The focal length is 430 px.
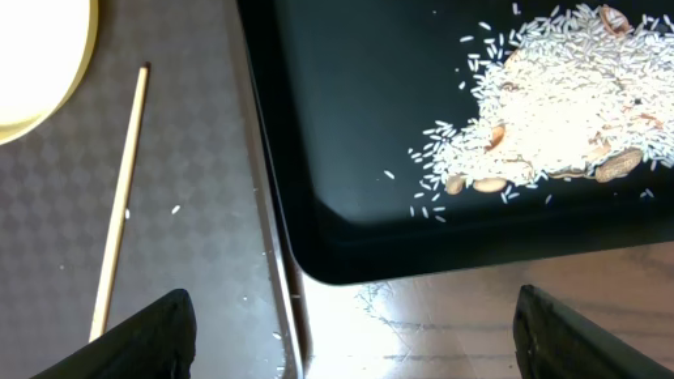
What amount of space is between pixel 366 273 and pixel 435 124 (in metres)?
0.095

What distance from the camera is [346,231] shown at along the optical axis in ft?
0.882

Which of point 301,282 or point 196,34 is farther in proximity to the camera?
point 301,282

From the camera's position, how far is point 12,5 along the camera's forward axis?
0.263 meters

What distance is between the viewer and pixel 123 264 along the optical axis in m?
0.294

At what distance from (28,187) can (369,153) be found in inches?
9.18

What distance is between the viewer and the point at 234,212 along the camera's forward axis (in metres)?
0.275

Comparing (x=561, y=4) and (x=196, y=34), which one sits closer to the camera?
(x=561, y=4)

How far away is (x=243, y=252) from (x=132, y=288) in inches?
3.39

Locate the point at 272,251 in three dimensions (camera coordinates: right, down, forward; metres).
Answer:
(-0.041, 0.040, 0.277)

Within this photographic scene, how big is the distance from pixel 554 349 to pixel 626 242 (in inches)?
6.87

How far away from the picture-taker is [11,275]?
12.13 inches

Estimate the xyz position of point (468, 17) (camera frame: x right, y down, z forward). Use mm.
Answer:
(74, -96, 230)

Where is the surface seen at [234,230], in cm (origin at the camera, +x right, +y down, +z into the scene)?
(-6.6, 2.6, 27.8)

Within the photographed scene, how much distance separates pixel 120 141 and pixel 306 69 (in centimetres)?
13.0

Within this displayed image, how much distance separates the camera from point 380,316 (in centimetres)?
28.1

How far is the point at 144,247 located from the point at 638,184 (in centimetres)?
31.0

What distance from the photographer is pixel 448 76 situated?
0.784 feet

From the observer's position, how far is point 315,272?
24.1 cm

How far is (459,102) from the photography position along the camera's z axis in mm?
241

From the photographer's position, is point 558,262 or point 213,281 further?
point 213,281
